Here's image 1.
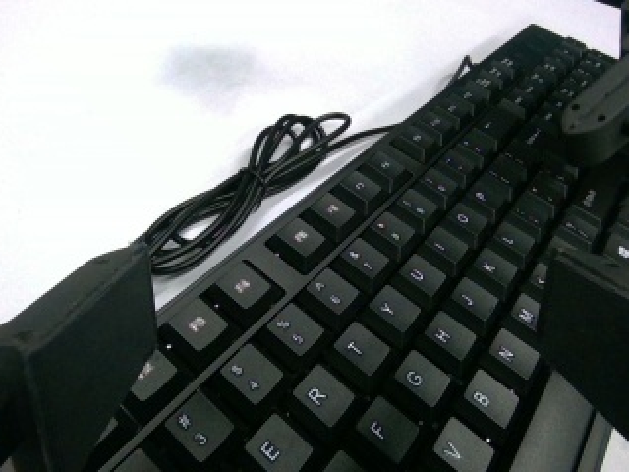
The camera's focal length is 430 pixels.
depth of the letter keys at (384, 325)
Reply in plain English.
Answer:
The letter keys at (384, 325) sits about 13.8 cm away.
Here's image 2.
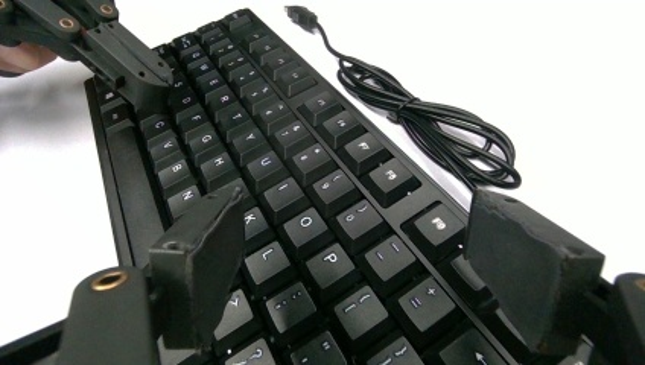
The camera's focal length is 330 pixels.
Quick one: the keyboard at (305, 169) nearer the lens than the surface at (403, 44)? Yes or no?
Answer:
Yes.
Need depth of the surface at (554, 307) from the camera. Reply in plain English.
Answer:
Around 6.2 cm.
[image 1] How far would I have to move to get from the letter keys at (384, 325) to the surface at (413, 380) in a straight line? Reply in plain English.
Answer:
Straight line: 1.9 cm.
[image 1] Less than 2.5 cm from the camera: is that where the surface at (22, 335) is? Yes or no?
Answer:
No.
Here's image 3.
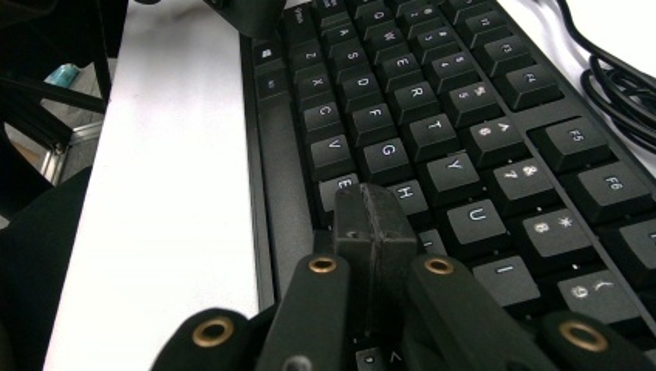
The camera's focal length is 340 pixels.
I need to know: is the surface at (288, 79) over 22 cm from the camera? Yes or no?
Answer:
No.
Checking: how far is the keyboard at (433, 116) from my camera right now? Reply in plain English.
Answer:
The depth is 12.7 cm.
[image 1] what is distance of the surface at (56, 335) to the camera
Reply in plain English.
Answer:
It's 6.2 cm away.
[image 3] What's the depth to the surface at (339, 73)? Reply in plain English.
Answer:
The surface at (339, 73) sits about 15.2 cm away.
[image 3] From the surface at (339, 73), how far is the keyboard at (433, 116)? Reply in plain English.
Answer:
About 5.0 cm, straight-line.
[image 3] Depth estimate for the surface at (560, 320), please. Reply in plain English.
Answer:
Depth: 5.4 cm.
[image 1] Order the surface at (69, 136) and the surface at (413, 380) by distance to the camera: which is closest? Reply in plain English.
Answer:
It's the surface at (413, 380).
